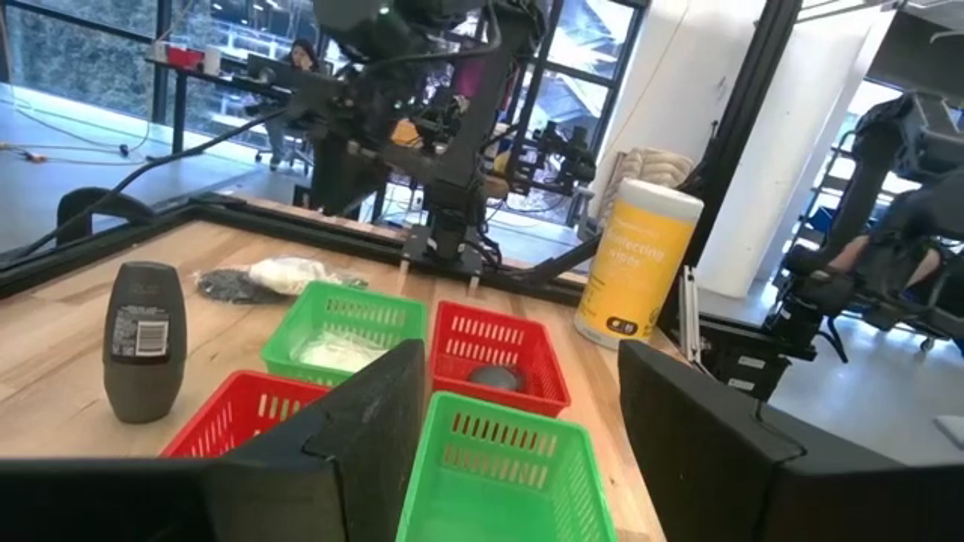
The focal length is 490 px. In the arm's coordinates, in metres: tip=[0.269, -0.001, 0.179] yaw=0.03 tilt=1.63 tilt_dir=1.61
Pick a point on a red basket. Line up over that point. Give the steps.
Red basket: at (484, 337)
Where the gripper would land: below the picture
Gap right in the picture ≈ 0.027 m
Gap up in the picture ≈ 0.372 m
Picture right, in the arm's axes = (cos(yaw), sin(yaw)) = (cos(0.03), sin(0.03)) = (1.000, 0.030)
Picture up, in the arm's axes = (-sin(yaw), cos(yaw)) = (-0.030, 1.000)
Move = gap right × picture right + gap up × picture up = 0.027 × (1.000, 0.030) + 0.372 × (-0.030, 1.000) = (0.016, 0.373) m
Target = tip + move = (0.269, -0.001) + (0.016, 0.373) = (0.285, 0.372) m
Length of the move = √(0.016² + 0.373²) = 0.373 m
Already lined up (within 0.02 m)? 0.373 ≥ 0.02, so no
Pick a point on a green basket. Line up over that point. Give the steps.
Green basket: at (503, 487)
Where the gripper would land: below the picture
Gap right in the picture ≈ 0.051 m
Gap up in the picture ≈ 0.194 m
Picture right, in the arm's axes = (cos(yaw), sin(yaw)) = (cos(0.03), sin(0.03)) = (1.000, 0.030)
Picture up, in the arm's axes = (-sin(yaw), cos(yaw)) = (-0.030, 1.000)
Move = gap right × picture right + gap up × picture up = 0.051 × (1.000, 0.030) + 0.194 × (-0.030, 1.000) = (0.045, 0.196) m
Target = tip + move = (0.269, -0.001) + (0.045, 0.196) = (0.314, 0.195) m
Length of the move = √(0.045² + 0.196²) = 0.201 m
Already lined up (within 0.02 m)? 0.201 ≥ 0.02, so no
